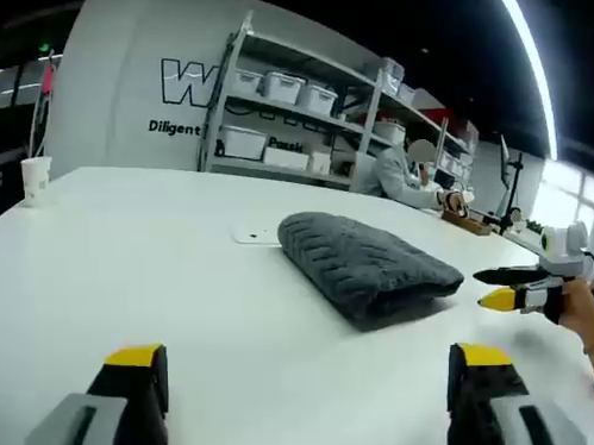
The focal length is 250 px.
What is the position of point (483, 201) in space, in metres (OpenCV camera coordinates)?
(4.026, -0.520, 4.339)

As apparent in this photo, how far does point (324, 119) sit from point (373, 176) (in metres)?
0.828

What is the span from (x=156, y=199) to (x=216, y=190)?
7.57 inches

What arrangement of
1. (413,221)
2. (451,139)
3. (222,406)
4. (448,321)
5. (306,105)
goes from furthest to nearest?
(451,139) → (306,105) → (413,221) → (448,321) → (222,406)

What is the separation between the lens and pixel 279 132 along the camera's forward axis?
8.864 feet

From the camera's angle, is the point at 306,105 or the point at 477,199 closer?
the point at 306,105

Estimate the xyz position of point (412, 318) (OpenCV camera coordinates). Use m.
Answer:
(0.130, 0.106, 0.247)

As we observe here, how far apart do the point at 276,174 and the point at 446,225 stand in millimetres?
2030

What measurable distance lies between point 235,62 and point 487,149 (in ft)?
18.000

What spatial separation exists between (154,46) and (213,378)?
8.870 ft

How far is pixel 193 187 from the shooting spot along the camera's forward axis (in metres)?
0.619

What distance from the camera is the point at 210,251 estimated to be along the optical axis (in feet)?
0.995

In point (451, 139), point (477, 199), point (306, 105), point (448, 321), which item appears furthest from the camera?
point (477, 199)

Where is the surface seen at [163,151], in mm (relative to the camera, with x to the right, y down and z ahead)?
(-1310, -710, 2160)

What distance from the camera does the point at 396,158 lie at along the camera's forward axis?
1.556 meters

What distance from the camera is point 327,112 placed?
2.213 meters

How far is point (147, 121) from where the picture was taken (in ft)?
6.417

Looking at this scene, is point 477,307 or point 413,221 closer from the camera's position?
point 477,307

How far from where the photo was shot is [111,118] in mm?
1716

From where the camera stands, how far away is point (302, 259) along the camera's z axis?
0.916ft

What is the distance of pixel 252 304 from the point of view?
222 millimetres

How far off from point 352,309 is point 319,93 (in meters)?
2.254

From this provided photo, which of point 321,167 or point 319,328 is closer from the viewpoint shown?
point 319,328
